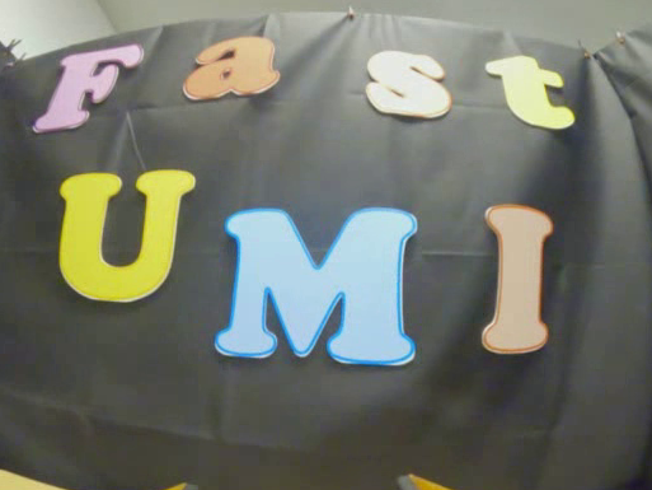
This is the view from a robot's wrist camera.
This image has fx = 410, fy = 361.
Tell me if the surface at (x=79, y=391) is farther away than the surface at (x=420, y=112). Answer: No
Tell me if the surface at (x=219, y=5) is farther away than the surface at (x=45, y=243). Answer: Yes
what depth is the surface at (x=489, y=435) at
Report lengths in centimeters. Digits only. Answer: 64.9
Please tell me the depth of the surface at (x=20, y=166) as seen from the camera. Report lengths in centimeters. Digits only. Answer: 73.7
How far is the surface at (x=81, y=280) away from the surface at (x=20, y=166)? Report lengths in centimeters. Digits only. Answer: 38.5
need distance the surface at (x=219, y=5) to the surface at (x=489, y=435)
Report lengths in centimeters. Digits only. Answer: 204.5
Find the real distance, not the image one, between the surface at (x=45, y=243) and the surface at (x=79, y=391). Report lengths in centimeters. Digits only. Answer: 34.8
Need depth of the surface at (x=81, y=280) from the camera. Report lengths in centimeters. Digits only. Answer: 67.4
